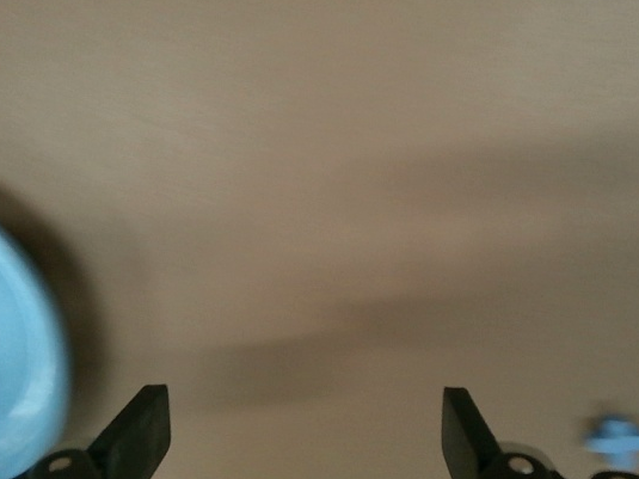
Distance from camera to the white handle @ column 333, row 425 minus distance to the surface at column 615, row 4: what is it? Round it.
I can't see the white handle here.
